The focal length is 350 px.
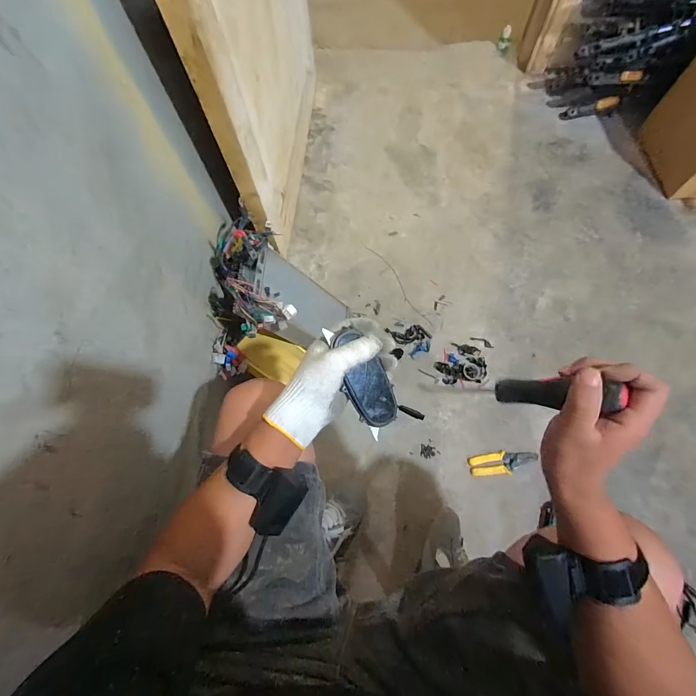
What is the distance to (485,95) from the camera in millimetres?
1211

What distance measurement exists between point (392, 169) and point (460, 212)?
259 mm

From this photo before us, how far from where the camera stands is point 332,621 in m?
0.446

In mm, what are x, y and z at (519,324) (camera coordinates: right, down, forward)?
(467, -63, 946)

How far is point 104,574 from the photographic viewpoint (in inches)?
16.60

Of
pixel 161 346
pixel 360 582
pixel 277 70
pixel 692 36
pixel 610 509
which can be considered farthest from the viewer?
pixel 692 36

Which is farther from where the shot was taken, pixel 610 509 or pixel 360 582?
pixel 360 582

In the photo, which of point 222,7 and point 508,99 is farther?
point 508,99

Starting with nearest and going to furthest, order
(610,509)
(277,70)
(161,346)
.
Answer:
(610,509)
(161,346)
(277,70)

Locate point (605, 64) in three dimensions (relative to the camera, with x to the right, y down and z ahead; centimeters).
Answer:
(80.3, -88.1, 108.3)

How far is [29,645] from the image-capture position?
33.4 centimetres

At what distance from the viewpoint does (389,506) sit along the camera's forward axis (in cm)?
80.3

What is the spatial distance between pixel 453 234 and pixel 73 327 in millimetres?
953

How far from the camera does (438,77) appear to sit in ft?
4.097

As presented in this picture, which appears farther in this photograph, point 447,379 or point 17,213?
point 447,379

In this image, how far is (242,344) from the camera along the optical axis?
79.6 cm

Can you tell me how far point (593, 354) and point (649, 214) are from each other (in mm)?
530

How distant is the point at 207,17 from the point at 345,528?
0.919 meters

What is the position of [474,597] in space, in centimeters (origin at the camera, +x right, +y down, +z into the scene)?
(15.9, 31.5, 43.9)

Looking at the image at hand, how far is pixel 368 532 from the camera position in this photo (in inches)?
31.18

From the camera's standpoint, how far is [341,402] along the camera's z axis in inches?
16.83

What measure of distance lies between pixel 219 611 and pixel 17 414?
0.943 ft

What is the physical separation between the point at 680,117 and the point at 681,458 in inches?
37.70
